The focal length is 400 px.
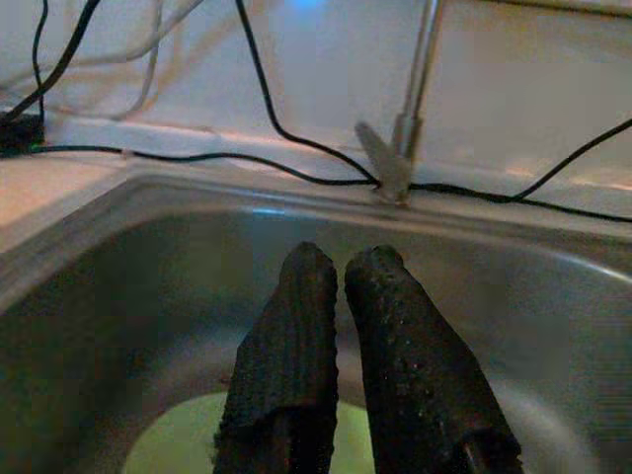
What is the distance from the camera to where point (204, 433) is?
32.1 cm

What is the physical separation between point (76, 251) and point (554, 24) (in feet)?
1.476

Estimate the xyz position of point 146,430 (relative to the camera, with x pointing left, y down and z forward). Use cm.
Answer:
(13.9, 16.1, 31.8)

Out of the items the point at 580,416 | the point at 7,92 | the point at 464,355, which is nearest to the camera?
the point at 464,355

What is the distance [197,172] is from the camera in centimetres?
42.3

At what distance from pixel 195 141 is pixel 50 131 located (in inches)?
6.35

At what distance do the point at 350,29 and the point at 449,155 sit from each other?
170mm

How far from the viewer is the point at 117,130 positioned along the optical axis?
0.436 meters

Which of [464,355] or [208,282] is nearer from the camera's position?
[464,355]

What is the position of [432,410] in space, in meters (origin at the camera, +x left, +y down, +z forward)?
(-0.017, 0.026, 0.057)

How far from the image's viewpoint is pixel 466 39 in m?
0.377

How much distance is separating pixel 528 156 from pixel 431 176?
10.6 cm

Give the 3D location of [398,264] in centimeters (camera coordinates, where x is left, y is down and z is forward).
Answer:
(-1.8, 0.7, 8.9)

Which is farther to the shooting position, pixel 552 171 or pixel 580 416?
pixel 552 171

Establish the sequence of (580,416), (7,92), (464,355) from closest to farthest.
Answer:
(464,355) < (580,416) < (7,92)

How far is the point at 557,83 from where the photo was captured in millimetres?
390

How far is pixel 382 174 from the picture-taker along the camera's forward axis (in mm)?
362

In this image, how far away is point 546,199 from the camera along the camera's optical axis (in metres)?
0.439

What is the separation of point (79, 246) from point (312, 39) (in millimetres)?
278

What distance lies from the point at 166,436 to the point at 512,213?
391mm

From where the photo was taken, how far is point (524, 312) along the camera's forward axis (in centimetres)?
37.8

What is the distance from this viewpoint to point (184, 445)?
309 mm
